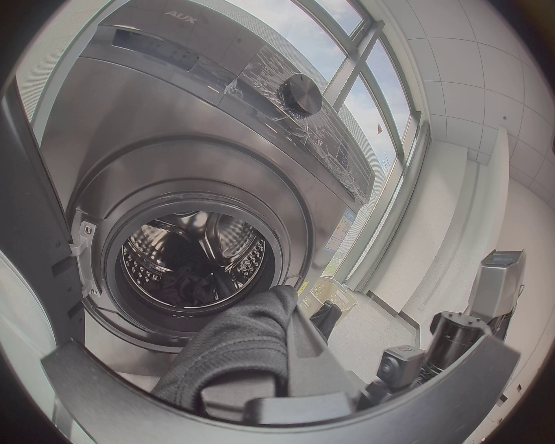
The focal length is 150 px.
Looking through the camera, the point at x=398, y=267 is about 173.2 centimeters away.
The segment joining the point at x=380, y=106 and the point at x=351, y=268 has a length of 194.6 centimeters.
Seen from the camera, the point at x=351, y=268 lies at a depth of 184.5 centimeters.
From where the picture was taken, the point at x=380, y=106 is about 109.0 centimeters away.
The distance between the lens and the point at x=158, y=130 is 11.5 centimeters.
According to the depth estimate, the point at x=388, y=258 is 185.5 centimeters from the camera.
